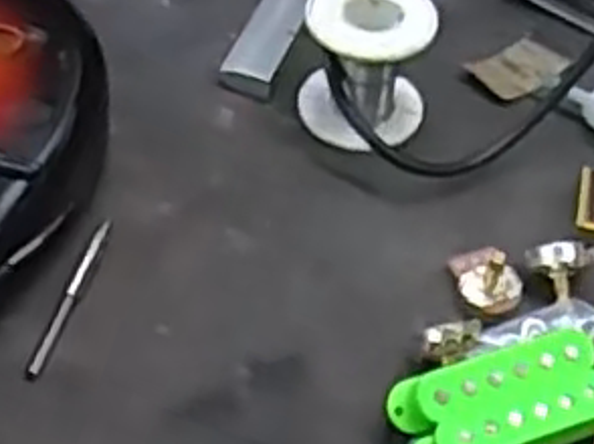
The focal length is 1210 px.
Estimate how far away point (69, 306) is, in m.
0.448
